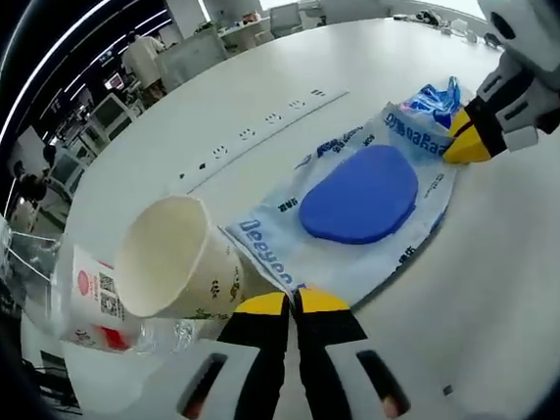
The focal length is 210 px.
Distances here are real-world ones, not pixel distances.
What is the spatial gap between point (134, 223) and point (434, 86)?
422 millimetres

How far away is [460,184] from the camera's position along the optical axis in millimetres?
137

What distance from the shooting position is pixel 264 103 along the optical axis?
29.9cm

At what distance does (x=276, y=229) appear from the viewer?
0.156 m

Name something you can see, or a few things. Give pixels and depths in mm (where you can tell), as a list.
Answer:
- red-and-white label (80, 304)
- flat bag (364, 231): 136 mm
- cream paper cup (172, 260)
- round white table (521, 290)

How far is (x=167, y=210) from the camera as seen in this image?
10.7 centimetres

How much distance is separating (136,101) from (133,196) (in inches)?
98.53

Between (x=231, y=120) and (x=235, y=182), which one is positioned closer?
(x=235, y=182)

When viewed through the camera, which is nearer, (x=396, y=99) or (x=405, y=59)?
(x=396, y=99)

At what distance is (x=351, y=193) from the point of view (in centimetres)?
15.5

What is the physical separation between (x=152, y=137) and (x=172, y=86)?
95.3cm

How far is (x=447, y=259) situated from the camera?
0.113 metres

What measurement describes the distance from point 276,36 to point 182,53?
1794 mm

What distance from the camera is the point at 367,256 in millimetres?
130

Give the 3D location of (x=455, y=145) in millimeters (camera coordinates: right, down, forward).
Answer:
(150, -54, 122)

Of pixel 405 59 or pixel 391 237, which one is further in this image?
pixel 405 59

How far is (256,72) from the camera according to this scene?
405 mm

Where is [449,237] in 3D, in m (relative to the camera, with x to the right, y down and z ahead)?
(0.132, 0.024, 0.121)
